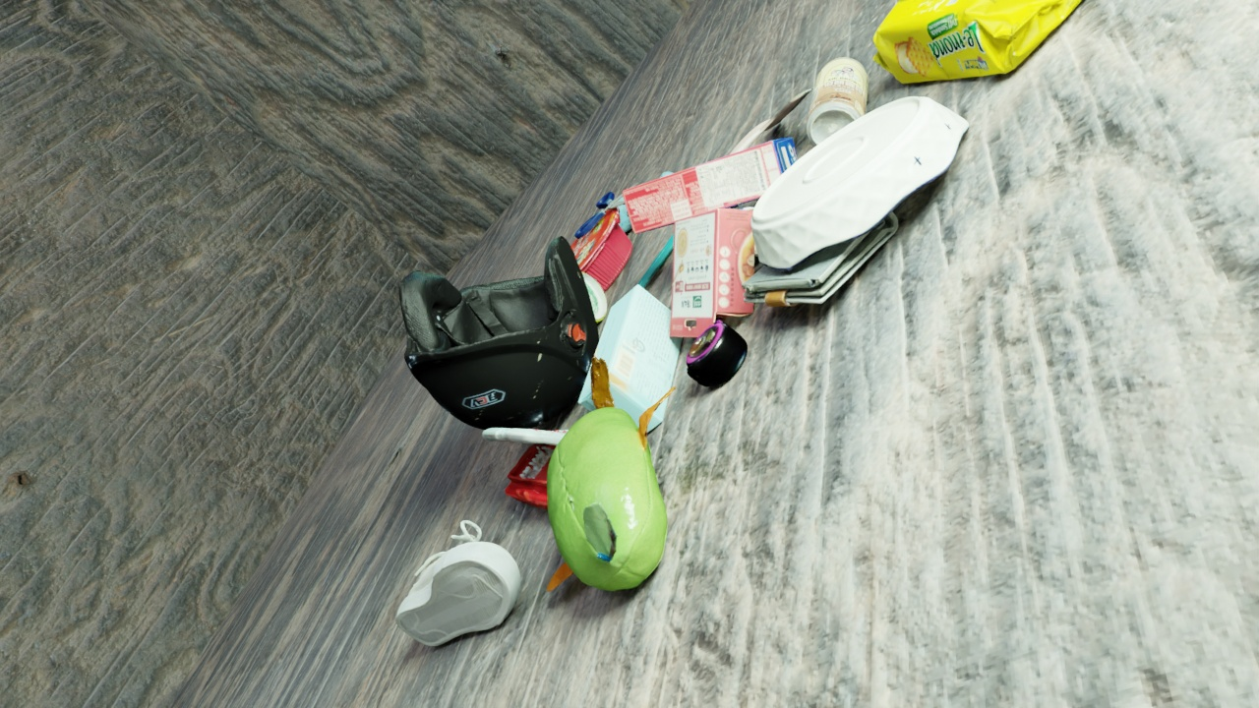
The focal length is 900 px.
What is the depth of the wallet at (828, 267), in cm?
79.2
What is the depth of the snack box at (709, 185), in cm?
103.0
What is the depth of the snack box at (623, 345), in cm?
95.7
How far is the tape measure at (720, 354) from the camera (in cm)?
84.2
